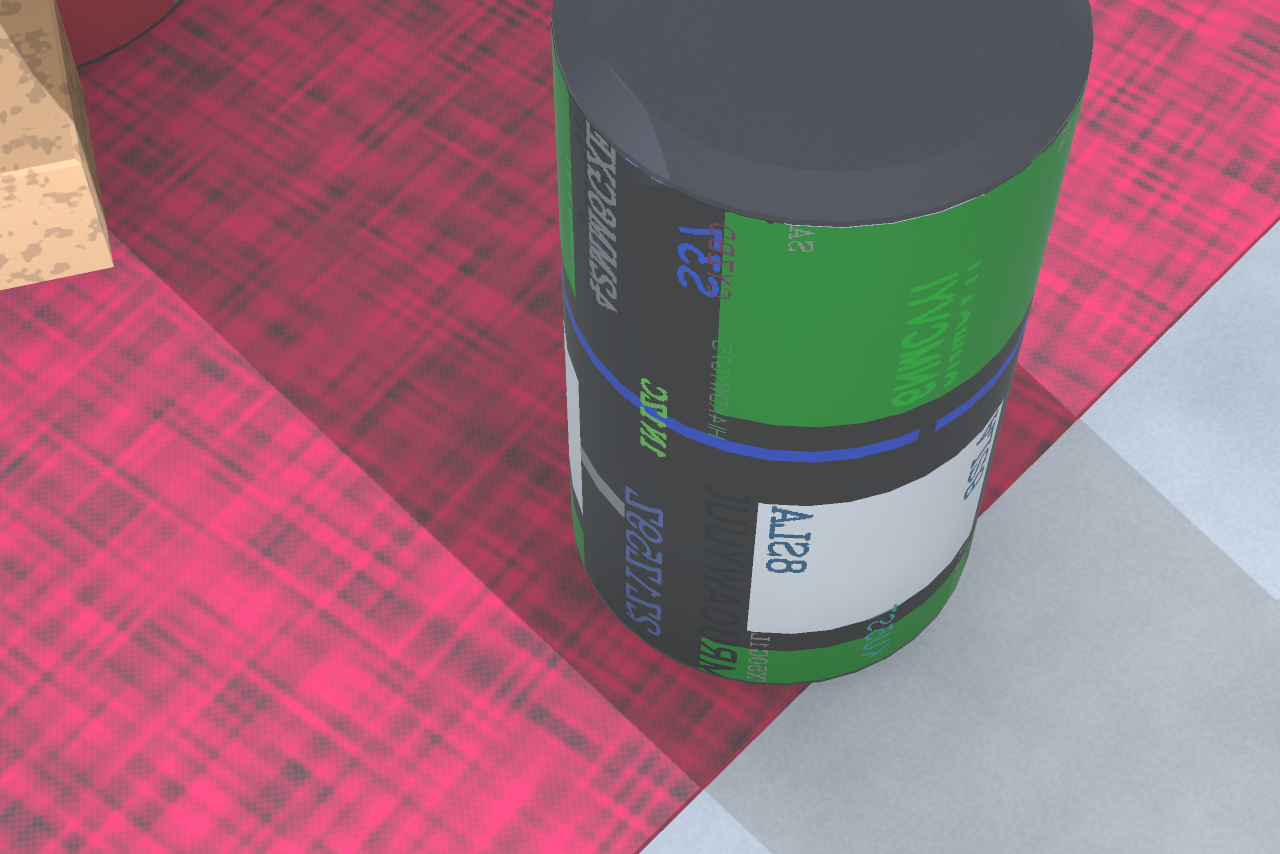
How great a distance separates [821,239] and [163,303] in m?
0.175

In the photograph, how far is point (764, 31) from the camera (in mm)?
259

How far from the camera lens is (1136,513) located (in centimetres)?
36.5

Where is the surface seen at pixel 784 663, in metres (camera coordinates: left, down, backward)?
(-0.022, 0.036, -0.336)

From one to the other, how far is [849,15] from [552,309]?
138 millimetres

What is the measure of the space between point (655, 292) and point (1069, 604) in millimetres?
118

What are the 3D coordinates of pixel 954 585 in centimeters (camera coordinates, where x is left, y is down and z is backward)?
(-5.0, 2.5, -34.8)

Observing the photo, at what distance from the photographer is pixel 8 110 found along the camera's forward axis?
37.5cm

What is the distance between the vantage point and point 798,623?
325mm

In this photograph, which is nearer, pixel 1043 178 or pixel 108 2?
pixel 1043 178

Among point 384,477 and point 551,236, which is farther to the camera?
point 551,236

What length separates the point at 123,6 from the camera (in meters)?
0.411

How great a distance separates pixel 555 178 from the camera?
1.332 ft

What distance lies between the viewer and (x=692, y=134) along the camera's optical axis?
0.818 ft

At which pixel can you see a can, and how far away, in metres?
[798,305], 0.261 metres

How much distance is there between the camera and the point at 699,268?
260 millimetres

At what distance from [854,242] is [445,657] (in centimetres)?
12.8

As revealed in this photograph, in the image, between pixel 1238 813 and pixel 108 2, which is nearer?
pixel 1238 813
